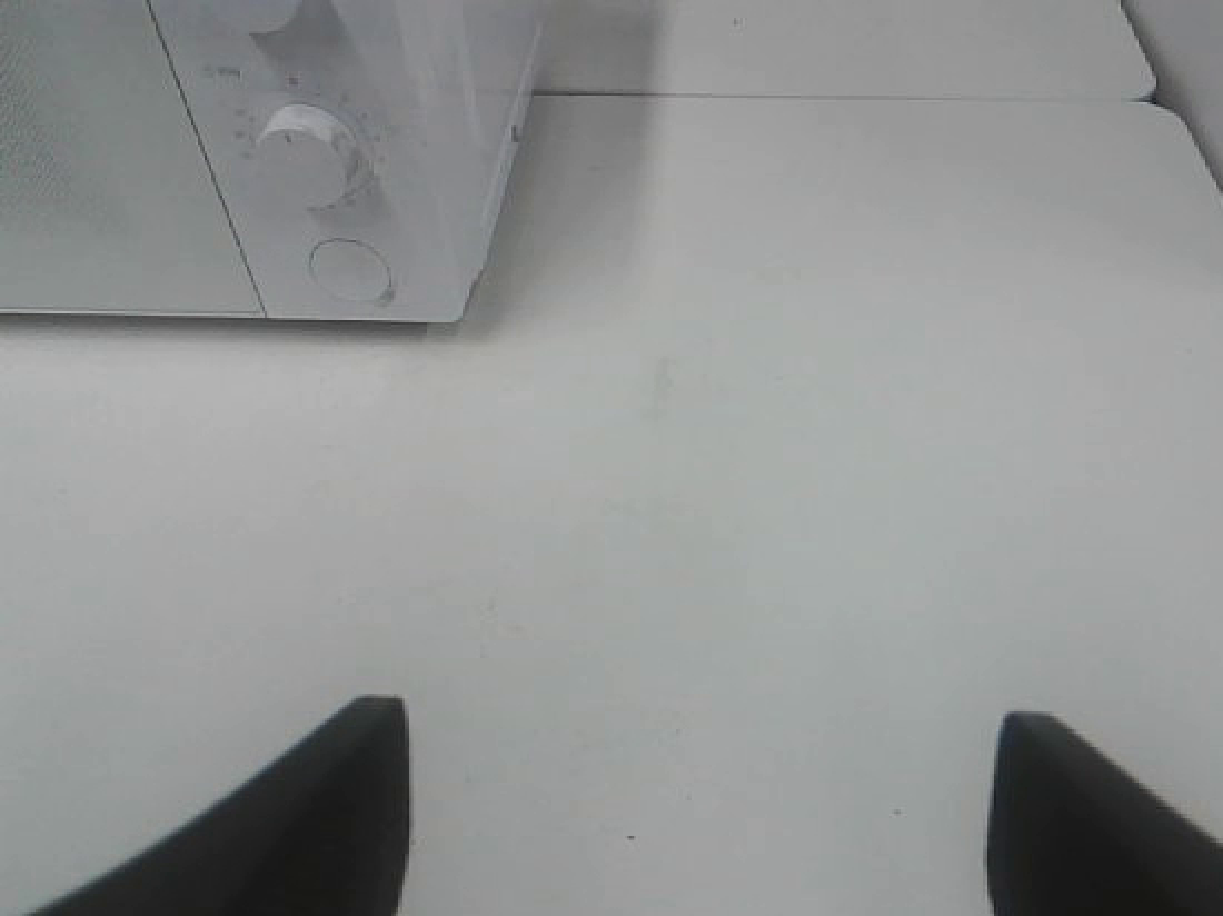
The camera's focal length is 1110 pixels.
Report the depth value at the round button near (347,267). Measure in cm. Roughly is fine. 50 centimetres
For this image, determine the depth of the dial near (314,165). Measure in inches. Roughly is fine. 18 inches
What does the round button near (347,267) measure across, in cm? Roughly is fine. 3 centimetres
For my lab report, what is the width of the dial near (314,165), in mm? 40 millimetres
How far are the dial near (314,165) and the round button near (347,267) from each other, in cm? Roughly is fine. 6 centimetres
